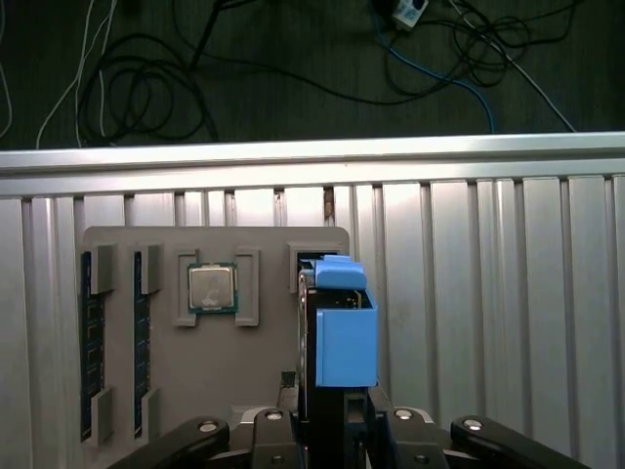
Tell me which of the grey holder plate located at (216, 392) and the disk located at (347, 333) sits nearer to the lens.
Answer: disk
Please determine whether the surface at (569, 121) is closer to the camera than the processor chip located at (212, 287). (Y/N)
Answer: N
What distance separates the surface at (143, 23) from the camera in millimeters? Number only.
Answer: 1140
What's the straight distance from the disk located at (347, 333) over to the processor chip located at (212, 287) in millimeters? Number only.
Answer: 189
Guess how far the surface at (261, 262) is from the lens. I need it in millimeters. Number only.
Answer: 300
Tell me the distance between the camera and the surface at (94, 371). I need it in millimeters. Number only.
Answer: 281
For the log: distance between the grey holder plate located at (216, 392) and the surface at (94, 371) in millimeters? Number only.
Answer: 90
Given the surface at (215, 83) and the surface at (70, 301), return the one closer to the camera.
Answer: surface at (70, 301)
